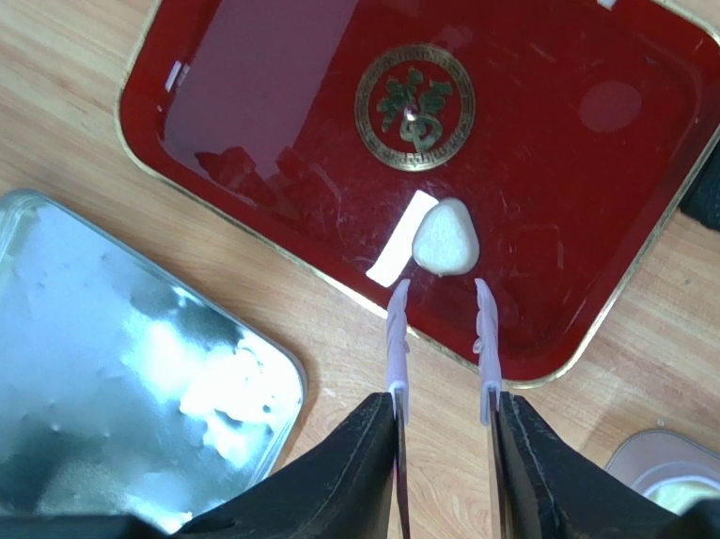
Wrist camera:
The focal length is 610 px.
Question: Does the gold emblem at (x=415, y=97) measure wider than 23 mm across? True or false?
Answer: true

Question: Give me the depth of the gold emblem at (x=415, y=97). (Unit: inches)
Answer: The depth of the gold emblem at (x=415, y=97) is 10.7 in.

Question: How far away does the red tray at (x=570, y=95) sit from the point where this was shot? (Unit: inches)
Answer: Measured from the camera, the red tray at (x=570, y=95) is 10.3 in away.

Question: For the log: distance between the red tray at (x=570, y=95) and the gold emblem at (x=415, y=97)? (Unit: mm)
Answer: The distance from the red tray at (x=570, y=95) to the gold emblem at (x=415, y=97) is 68 mm.

